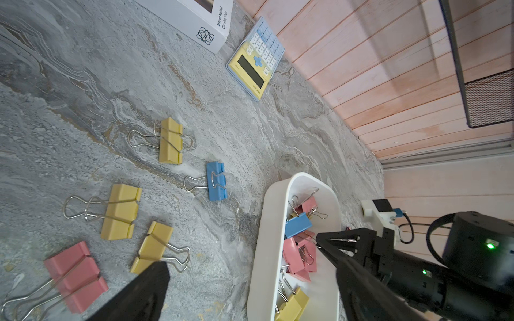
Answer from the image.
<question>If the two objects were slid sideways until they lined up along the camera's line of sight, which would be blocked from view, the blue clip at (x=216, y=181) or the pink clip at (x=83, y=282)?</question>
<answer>The blue clip.</answer>
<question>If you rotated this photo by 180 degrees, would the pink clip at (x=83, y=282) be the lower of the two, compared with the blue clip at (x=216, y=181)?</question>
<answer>No.</answer>
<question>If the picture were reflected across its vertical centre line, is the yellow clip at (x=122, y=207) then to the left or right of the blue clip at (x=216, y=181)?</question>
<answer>Right.</answer>
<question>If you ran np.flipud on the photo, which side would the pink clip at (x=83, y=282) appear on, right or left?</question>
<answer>Left.</answer>
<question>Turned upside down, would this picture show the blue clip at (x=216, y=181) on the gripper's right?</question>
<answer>Yes.</answer>
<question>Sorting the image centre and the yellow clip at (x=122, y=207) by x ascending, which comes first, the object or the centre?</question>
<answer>The object.</answer>
